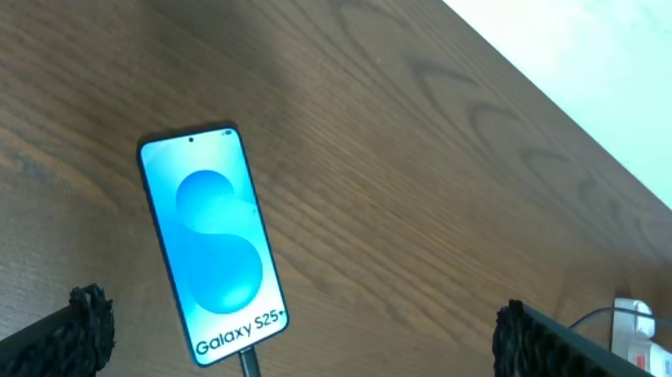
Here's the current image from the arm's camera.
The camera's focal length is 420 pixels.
[request] Quick one: fingertip distance to the phone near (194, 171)?
[reply] 21.4 centimetres.
